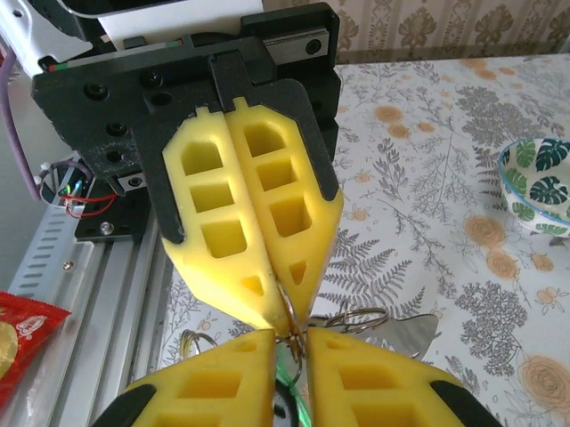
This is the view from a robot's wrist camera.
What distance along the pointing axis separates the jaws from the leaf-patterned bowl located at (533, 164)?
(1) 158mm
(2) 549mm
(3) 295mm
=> 3
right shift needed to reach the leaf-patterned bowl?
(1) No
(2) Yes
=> 2
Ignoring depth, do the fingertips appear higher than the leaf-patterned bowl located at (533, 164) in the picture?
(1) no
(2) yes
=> 1
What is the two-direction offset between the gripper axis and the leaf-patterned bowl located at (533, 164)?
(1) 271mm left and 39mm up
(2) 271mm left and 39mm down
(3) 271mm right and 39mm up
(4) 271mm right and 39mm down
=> 4
